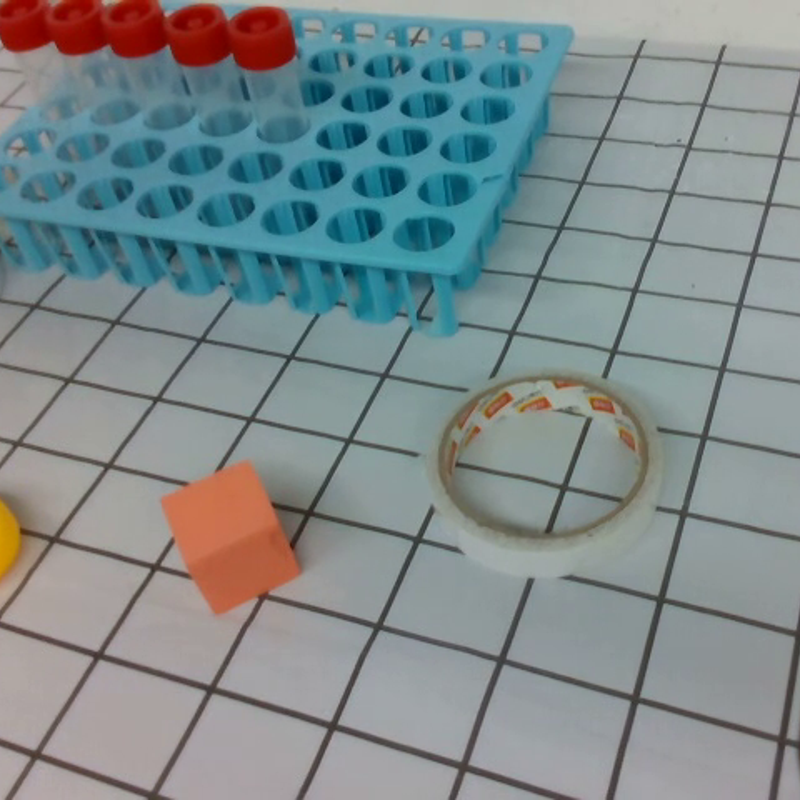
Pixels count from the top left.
the on-screen vertical direction for getting the tape roll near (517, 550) to the red-capped test tube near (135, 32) is up
For the tape roll to get to the red-capped test tube, it must be dragged across the image to the left.
